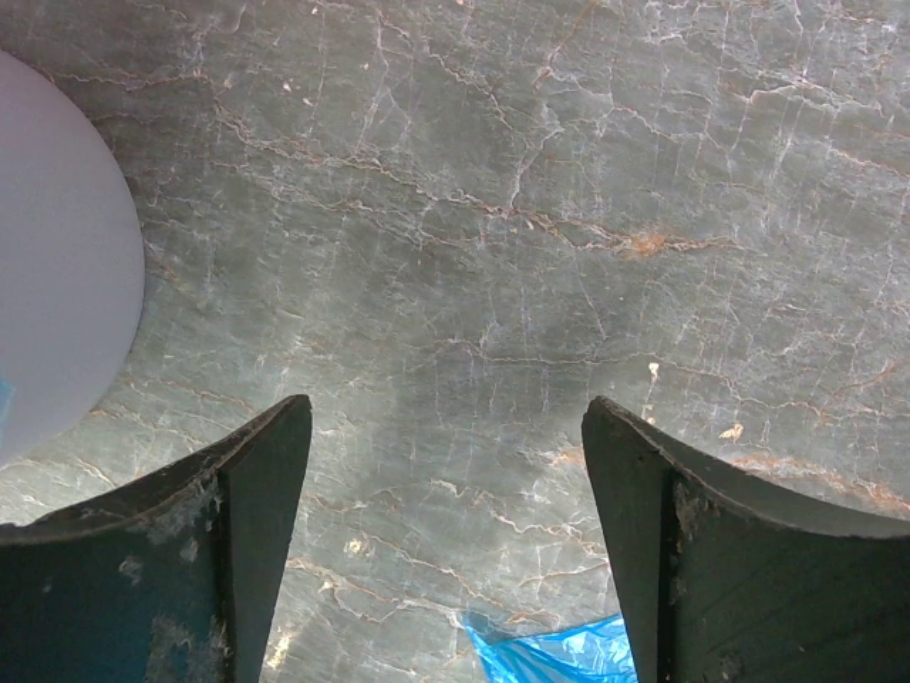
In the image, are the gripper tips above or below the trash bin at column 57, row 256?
Below.

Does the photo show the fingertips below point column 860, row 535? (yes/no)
No.

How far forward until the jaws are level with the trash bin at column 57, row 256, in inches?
2.4 inches forward.

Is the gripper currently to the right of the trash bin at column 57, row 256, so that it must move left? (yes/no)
Yes

